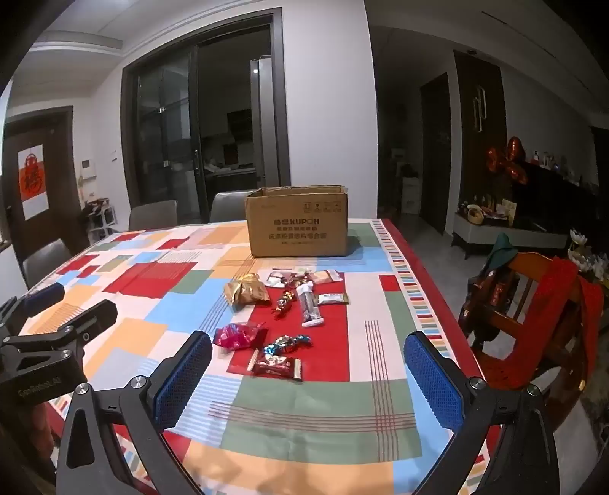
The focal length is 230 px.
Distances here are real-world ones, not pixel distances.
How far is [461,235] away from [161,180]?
116.98 inches

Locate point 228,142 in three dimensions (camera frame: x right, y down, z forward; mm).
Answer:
(-1359, -2059, 3515)

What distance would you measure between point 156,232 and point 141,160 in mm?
1390

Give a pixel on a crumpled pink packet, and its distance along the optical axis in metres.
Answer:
(238,335), 0.302 metres

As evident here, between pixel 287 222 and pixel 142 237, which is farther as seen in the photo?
pixel 142 237

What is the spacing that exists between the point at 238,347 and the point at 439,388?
28.6 centimetres

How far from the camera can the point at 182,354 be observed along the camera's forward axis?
8.0 cm

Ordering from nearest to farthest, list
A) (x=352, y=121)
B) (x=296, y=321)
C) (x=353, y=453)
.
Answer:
(x=353, y=453), (x=296, y=321), (x=352, y=121)

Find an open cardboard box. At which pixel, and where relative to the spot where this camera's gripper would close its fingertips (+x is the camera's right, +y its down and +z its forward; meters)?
(297, 229), offset (-0.025, -0.111, 0.400)

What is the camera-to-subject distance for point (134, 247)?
2.429ft

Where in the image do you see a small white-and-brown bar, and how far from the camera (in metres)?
(332,298), 0.396 metres

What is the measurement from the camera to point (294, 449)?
0.583ft

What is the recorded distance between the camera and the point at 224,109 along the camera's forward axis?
121.41 inches

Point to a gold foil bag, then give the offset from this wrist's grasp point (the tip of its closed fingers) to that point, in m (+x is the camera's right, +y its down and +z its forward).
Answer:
(246, 290), offset (-0.105, 0.012, 0.261)

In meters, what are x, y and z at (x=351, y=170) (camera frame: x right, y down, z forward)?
(0.289, -0.613, 1.470)

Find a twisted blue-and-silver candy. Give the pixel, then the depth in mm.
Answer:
[286,342], 298 mm

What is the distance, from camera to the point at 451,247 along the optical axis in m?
2.327

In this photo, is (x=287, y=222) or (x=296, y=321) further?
(x=287, y=222)

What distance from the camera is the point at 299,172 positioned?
4.953ft

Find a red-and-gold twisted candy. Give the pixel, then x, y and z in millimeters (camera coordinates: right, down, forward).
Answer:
(283, 300), at (-40, 64, 386)

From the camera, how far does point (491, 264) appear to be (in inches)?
17.78

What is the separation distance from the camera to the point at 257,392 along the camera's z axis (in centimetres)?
24.2

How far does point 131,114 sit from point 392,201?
372.8 cm
